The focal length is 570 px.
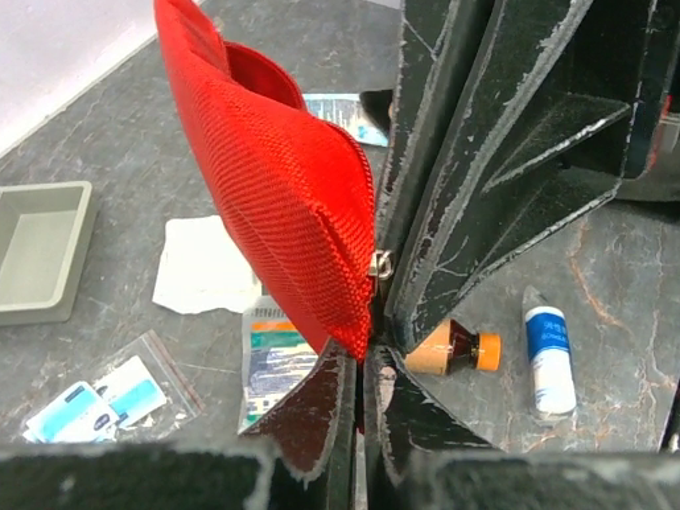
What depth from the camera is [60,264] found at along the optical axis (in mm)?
547

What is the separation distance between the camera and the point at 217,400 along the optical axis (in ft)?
1.493

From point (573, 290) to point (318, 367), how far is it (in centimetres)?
43.6

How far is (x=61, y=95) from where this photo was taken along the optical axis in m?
0.698

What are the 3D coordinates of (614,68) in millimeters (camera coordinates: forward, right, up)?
(131, 65, 44)

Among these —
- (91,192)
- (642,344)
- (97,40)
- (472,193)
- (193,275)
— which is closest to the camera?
(472,193)

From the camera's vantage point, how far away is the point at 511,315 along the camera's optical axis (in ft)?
1.584

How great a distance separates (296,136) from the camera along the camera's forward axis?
0.124 metres

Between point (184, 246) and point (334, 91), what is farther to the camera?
point (334, 91)

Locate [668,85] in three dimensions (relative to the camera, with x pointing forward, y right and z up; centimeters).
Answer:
(13.8, 8.2, 4.2)

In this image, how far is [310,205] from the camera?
0.379 ft

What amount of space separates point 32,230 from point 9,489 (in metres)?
0.613

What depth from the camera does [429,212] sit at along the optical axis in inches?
4.59

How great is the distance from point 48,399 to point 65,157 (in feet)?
0.942

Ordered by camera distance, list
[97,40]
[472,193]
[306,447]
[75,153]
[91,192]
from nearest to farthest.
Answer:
[306,447], [472,193], [91,192], [75,153], [97,40]

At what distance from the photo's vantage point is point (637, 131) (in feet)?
0.459

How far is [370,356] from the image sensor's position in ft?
0.383

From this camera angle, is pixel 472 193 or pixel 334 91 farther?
pixel 334 91

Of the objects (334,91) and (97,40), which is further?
(97,40)

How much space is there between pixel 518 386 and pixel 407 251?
1.186 ft

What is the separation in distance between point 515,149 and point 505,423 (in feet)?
1.140

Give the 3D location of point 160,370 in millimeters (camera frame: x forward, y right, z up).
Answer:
(472, -146, -95)

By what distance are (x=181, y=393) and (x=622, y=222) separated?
428 millimetres
